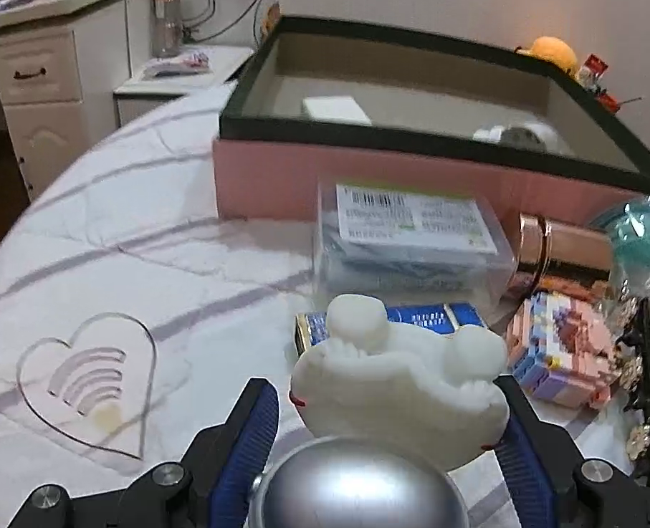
Q: Compared with pixel (x=548, y=90), is pixel (x=237, y=296) farther from the camera? Return a boolean.
A: False
Q: Work out how far pixel (x=87, y=277) is from the camera's viewpoint. Tell me briefly.
A: 0.190 m, roughly.
Q: At what distance from the camera does pixel (x=215, y=380) appear? Tell me briefly.
A: Looks like 0.161 m.
Q: What's the camera depth reading for pixel (x=626, y=64)? Answer in a sentence.
A: Pixel (x=626, y=64) sits about 1.113 m away.
Q: pixel (x=422, y=61) vs pixel (x=315, y=102), which is further away
Answer in a sentence.
A: The farther one is pixel (x=422, y=61).
Q: In the actual world, pixel (x=422, y=61) is how far from pixel (x=215, y=380)? Tell me briefly.
A: About 0.355 m.
Q: Could you work out the distance between pixel (x=548, y=90) and pixel (x=87, y=277)? Tell me briefly.
A: Straight line: 0.430 m.
Q: Find the distance between pixel (x=626, y=64) and pixel (x=237, y=296). Tell me briefly.
A: Looks like 1.545 m.
